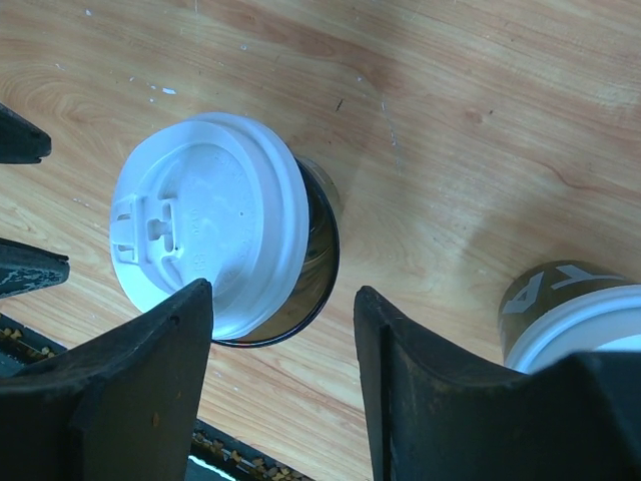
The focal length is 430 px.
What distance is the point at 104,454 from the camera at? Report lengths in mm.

It's roughly 66 mm from the lens.

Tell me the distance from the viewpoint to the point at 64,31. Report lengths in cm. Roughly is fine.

Roughly 26 cm from the viewpoint.

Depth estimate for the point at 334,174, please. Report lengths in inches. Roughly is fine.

The depth is 10 in.

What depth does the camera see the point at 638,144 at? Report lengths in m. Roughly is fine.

Approximately 0.22 m.

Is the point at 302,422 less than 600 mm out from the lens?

yes

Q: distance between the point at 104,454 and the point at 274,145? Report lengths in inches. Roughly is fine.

It's about 4 in.

